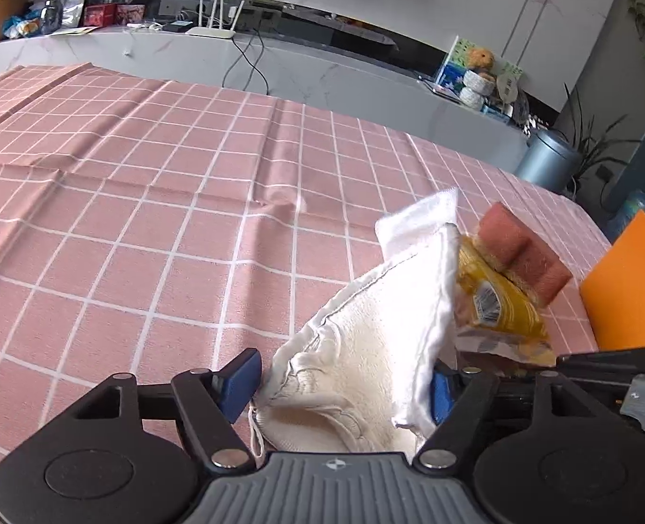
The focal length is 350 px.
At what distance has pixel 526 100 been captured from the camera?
1461 millimetres

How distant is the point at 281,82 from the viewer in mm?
1291

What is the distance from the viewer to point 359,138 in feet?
1.377

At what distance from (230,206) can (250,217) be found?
0.069 feet

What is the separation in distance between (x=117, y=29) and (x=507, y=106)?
6.024 feet

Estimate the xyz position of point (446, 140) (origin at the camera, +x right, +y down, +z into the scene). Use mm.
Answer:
(545, -539, 1444)

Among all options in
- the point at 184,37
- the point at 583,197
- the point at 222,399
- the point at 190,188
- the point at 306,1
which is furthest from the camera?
the point at 583,197

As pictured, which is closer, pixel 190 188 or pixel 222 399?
pixel 222 399

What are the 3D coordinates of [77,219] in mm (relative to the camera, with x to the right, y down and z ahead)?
(-173, -31, 206)

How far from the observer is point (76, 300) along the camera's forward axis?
165 mm

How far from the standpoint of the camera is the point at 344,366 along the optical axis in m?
0.139

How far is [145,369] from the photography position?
0.501ft

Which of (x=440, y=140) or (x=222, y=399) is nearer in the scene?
(x=222, y=399)

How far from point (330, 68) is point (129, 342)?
1361 mm

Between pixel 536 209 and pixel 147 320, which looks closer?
pixel 147 320

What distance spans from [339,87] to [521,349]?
4.412 ft

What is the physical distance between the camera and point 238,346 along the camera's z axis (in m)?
0.174

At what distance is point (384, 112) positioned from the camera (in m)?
1.376

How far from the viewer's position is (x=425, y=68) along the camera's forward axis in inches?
57.55

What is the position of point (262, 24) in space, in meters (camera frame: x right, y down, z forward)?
(-0.273, -1.042, 1.294)

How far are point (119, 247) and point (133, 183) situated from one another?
75 mm

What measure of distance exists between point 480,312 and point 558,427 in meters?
0.135

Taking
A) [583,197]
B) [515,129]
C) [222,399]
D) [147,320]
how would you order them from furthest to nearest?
1. [583,197]
2. [515,129]
3. [147,320]
4. [222,399]
